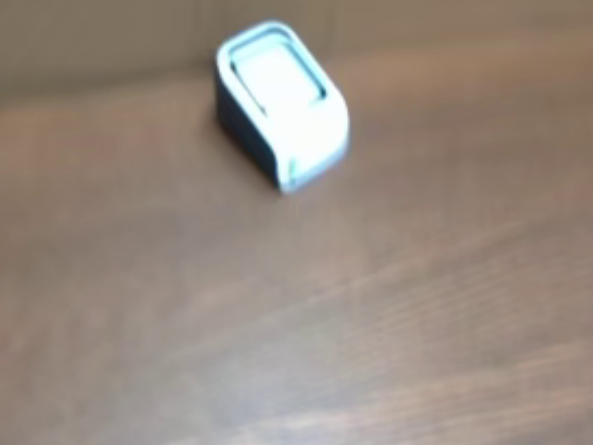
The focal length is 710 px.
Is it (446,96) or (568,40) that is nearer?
(446,96)

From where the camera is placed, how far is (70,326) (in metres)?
0.564

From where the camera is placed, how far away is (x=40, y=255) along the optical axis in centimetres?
59.7

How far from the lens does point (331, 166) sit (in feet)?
2.263

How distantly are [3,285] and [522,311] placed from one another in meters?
0.441

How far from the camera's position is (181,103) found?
28.04 inches

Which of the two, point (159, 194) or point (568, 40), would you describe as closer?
point (159, 194)

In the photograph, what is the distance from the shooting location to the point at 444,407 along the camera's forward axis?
571mm

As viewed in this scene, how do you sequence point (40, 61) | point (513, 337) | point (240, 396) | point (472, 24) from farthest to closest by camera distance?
point (472, 24) > point (40, 61) > point (513, 337) > point (240, 396)

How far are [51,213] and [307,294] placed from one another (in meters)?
0.239

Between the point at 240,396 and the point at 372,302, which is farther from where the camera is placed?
the point at 372,302

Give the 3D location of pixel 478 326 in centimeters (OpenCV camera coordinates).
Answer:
(15.2, 8.7, 61.4)

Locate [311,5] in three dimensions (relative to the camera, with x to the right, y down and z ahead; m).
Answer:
(0.015, -0.223, 0.718)

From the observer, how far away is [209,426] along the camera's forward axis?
53.6cm

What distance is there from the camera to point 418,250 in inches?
25.51

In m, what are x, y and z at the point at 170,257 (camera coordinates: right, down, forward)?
(-0.110, 0.030, 0.612)

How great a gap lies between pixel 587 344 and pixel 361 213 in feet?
0.718

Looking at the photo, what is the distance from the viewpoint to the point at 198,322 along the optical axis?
22.91 inches

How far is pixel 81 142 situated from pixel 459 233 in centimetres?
36.7

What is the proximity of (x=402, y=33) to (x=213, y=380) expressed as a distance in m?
0.452

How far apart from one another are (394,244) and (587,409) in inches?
7.94

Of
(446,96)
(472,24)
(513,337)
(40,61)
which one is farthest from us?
(472,24)

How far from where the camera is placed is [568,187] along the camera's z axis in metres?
0.711
